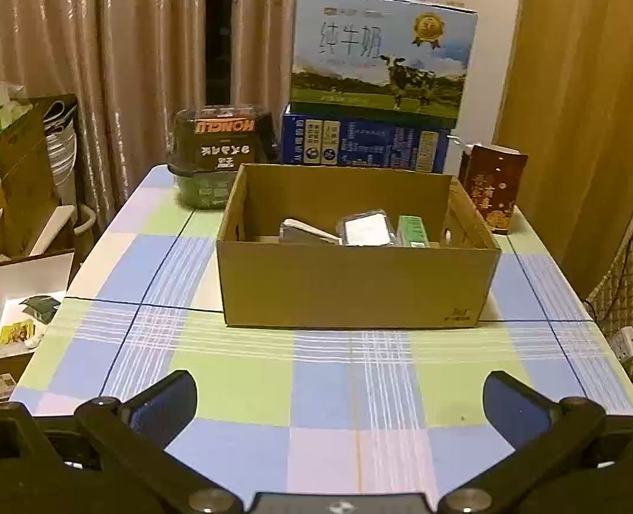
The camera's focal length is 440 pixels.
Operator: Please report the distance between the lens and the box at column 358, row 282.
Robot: 507 millimeters
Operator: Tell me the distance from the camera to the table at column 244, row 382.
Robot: 473 millimeters
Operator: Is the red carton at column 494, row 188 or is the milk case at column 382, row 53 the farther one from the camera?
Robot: the red carton
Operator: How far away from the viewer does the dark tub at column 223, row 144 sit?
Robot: 698 millimeters
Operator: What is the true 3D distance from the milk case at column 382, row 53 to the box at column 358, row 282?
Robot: 353 millimeters
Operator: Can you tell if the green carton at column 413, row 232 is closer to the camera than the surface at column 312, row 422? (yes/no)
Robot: no
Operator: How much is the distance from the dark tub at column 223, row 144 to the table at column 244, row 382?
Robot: 402 millimeters
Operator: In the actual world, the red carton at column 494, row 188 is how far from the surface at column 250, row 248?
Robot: 452 millimeters
